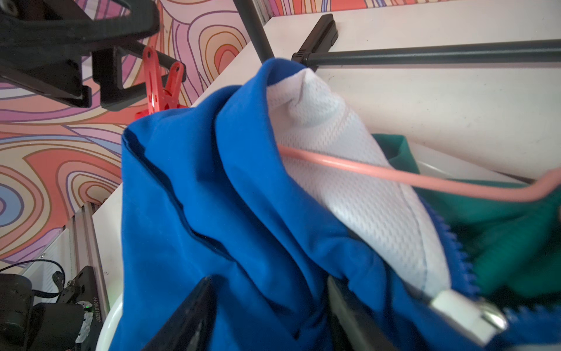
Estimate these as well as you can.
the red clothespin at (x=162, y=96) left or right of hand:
left
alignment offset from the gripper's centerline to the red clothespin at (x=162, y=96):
left: 3.7 in, up: 2.7 in
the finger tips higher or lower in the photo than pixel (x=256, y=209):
lower
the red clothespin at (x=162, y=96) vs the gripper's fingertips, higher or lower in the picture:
higher
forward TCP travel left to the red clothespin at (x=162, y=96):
4.6 in
